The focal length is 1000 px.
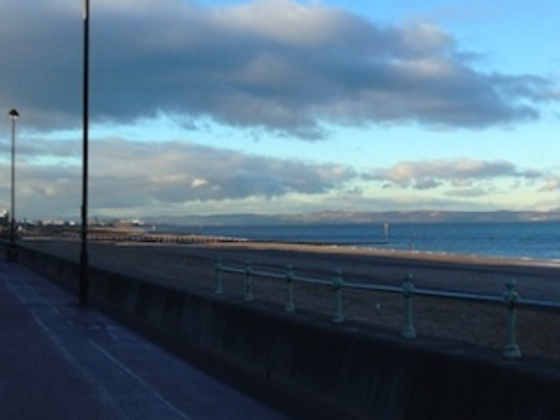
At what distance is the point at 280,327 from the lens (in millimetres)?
13482

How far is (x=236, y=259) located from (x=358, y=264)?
1264cm

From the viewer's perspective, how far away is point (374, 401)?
10137 mm

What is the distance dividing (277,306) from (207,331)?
5.38 ft

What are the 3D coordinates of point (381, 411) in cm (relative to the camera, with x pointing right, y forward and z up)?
(101, 989, -200)

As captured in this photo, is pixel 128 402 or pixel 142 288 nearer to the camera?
pixel 128 402

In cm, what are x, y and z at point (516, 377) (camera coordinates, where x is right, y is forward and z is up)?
(182, 762, -129)

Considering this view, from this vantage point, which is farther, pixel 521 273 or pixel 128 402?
pixel 521 273

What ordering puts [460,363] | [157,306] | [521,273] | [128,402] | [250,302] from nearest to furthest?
[460,363]
[128,402]
[250,302]
[157,306]
[521,273]

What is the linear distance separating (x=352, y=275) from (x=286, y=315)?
3644 centimetres

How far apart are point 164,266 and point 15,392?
45.4 metres

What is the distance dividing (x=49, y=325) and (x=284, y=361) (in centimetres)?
998

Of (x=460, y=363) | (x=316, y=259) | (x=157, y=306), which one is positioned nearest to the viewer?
(x=460, y=363)

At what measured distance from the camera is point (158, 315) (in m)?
21.7

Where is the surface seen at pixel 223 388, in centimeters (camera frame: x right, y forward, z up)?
(-71, 1272, -225)

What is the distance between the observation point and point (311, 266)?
61883 millimetres

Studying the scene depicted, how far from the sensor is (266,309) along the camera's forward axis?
14783 millimetres

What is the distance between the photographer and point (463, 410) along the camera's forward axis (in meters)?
8.30

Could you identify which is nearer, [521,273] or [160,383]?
[160,383]

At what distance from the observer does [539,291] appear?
124 feet

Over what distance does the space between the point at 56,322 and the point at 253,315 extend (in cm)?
907

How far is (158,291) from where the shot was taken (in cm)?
2233

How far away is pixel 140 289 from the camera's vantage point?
24602mm
